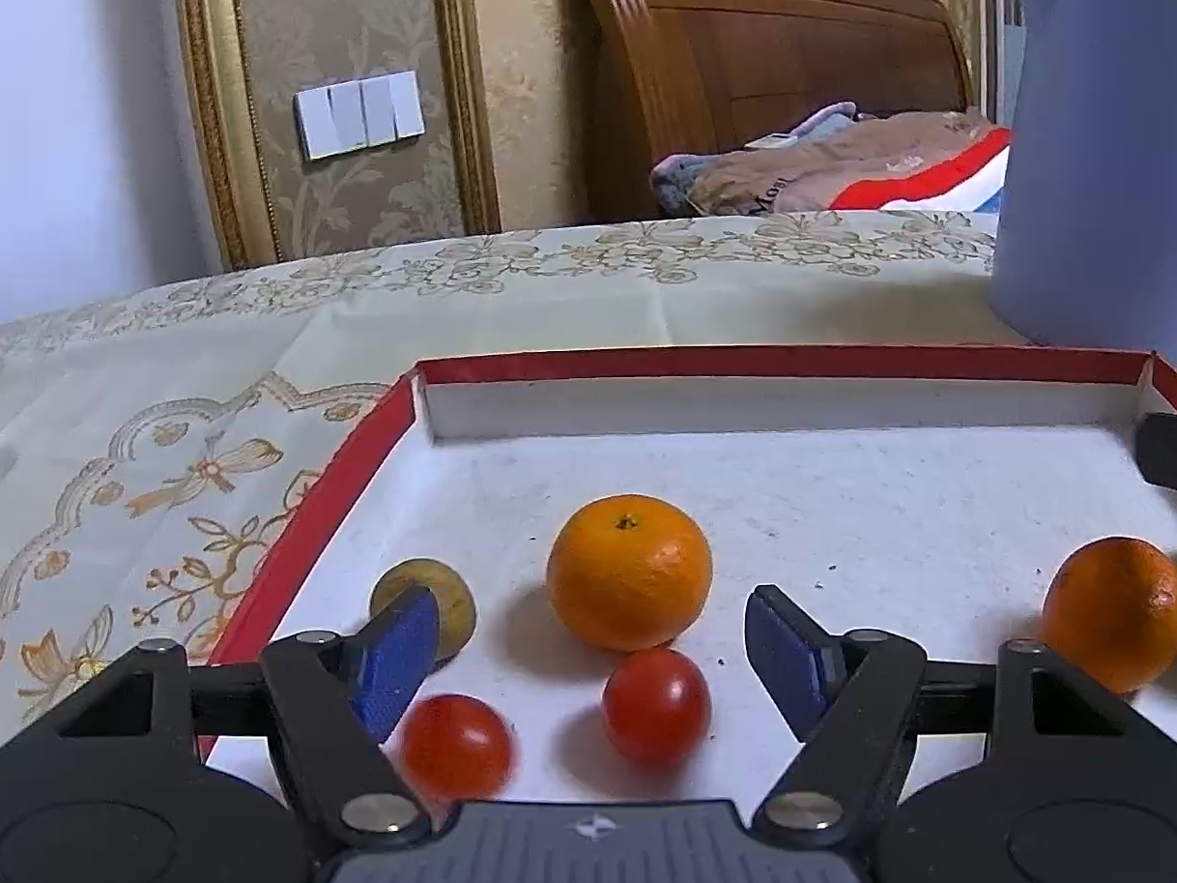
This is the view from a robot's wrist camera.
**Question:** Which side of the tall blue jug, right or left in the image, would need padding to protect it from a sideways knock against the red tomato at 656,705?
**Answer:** left

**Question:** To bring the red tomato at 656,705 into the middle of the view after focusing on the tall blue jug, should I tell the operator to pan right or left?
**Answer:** left

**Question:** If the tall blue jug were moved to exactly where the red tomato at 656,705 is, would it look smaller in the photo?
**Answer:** no

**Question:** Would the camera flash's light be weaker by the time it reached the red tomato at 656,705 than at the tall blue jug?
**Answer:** no

